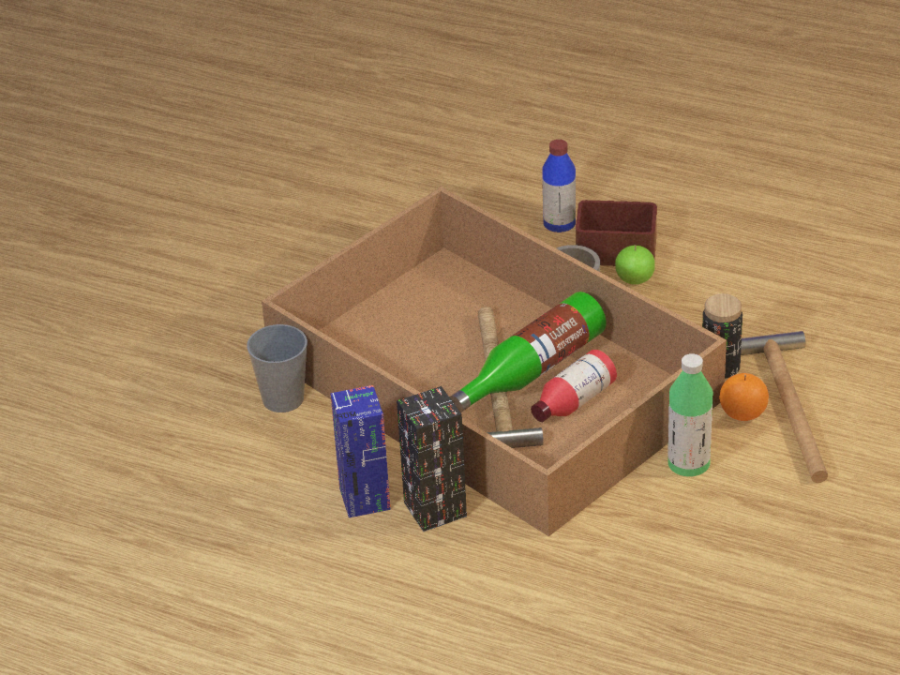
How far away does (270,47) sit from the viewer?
176.49 inches

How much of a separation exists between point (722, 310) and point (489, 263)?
458mm

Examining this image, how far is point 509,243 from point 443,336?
18.7cm

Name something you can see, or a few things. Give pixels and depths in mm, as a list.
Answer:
- bin (615, 227): 3978 mm

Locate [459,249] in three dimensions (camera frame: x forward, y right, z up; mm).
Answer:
(3946, 16, 145)

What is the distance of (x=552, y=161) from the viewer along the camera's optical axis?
154.61 inches

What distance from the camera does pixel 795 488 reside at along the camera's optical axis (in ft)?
11.477

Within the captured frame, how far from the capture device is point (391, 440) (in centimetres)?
361.6

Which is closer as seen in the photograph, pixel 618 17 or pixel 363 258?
pixel 363 258

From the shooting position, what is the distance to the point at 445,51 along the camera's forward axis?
4.448 m

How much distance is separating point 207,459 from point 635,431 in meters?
0.648

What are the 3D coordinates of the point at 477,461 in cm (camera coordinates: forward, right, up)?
(347.9, 4.0, -18.2)

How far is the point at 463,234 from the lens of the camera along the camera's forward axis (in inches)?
154.23

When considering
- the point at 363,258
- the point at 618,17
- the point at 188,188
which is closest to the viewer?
the point at 363,258

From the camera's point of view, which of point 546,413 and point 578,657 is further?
point 546,413

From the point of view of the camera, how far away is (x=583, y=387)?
361.6 cm

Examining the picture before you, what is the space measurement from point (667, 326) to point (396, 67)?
3.276ft

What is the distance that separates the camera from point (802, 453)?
354.2cm
